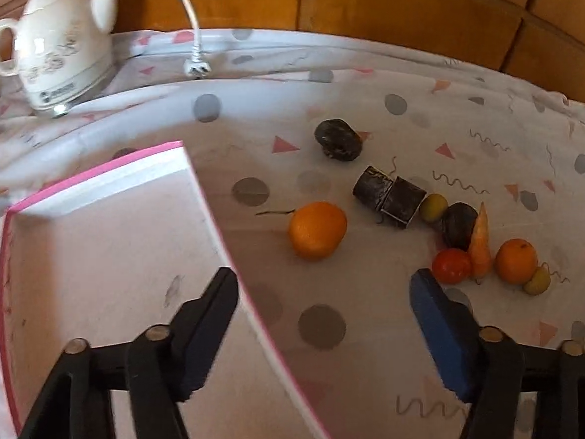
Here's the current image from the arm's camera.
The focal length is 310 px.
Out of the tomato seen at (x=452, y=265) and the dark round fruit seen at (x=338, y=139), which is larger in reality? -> dark round fruit
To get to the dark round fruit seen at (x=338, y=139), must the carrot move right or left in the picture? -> left
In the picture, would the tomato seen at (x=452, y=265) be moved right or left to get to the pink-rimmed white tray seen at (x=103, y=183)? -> left
